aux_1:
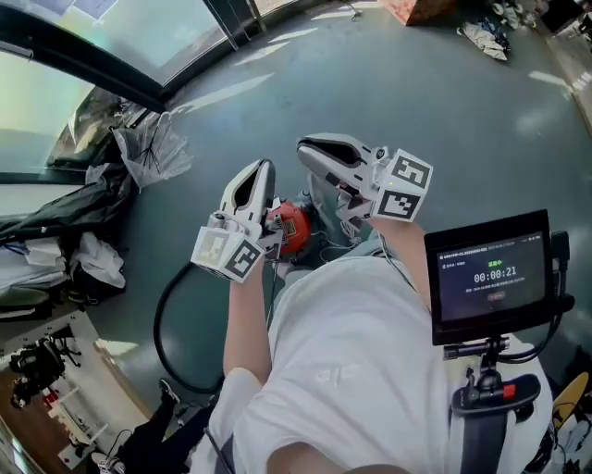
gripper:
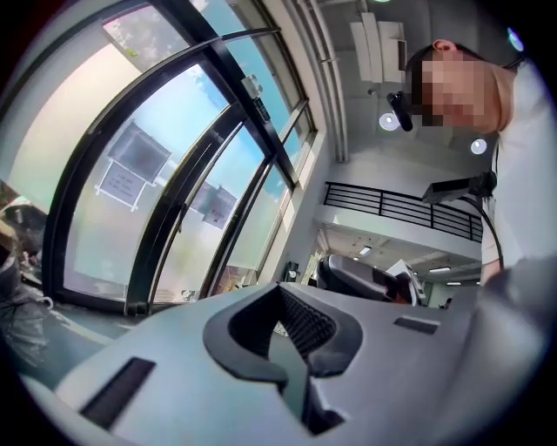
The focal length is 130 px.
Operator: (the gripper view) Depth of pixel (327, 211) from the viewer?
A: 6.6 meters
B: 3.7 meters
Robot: B
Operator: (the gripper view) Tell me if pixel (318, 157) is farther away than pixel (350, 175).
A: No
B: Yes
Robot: A
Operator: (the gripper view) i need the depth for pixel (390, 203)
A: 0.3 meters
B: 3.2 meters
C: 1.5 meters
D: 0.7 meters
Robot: B
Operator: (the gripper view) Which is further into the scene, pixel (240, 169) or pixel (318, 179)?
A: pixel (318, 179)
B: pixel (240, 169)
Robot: A
